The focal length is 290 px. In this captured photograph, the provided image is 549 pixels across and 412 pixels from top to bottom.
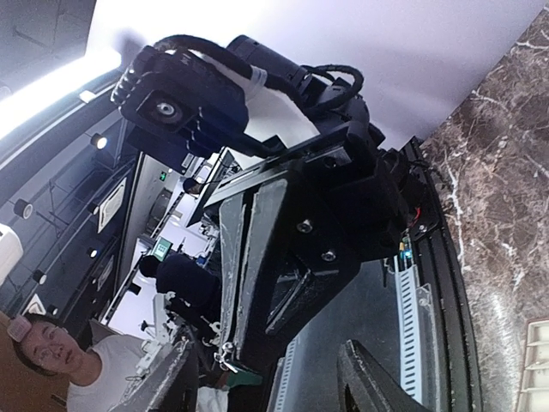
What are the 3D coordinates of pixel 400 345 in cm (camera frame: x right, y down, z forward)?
(20.9, 21.7, 39.3)

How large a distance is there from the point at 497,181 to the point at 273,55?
0.404m

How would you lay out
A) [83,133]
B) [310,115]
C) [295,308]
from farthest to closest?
[83,133]
[310,115]
[295,308]

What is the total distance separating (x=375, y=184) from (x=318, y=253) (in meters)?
0.042

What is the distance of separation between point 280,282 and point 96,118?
399.9cm

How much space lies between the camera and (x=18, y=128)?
0.388m

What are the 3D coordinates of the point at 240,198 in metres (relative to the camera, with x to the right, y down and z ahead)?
(-0.013, -0.004, 0.142)

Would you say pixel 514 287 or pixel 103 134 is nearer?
pixel 514 287

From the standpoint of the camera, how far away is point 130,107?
109mm

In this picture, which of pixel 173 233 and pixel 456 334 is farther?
pixel 173 233

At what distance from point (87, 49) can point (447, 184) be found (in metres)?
1.006

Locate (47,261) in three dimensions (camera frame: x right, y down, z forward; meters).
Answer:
(-3.192, 0.798, 3.420)

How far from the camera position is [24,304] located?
307.1 centimetres

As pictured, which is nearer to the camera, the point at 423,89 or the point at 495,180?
the point at 495,180

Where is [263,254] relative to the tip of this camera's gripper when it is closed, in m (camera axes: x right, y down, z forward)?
(-0.001, -0.033, 0.020)

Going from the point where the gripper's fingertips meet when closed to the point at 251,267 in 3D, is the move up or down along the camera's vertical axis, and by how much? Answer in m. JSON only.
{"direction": "up", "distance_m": 0.028}

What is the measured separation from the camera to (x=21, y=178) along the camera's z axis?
94.55 inches

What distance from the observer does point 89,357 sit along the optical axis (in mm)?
754

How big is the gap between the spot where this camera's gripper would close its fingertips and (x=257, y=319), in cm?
1.8

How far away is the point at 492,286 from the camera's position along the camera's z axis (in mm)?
297

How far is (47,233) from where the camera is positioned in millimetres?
3341

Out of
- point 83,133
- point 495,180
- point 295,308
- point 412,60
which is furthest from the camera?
point 83,133

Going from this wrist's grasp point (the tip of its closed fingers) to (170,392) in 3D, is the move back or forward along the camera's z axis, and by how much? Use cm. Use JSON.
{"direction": "back", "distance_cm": 2.4}

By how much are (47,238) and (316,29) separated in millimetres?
4329

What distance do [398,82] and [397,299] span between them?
0.463 metres

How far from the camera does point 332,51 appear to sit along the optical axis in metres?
0.577

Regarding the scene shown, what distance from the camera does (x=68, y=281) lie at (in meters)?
3.952
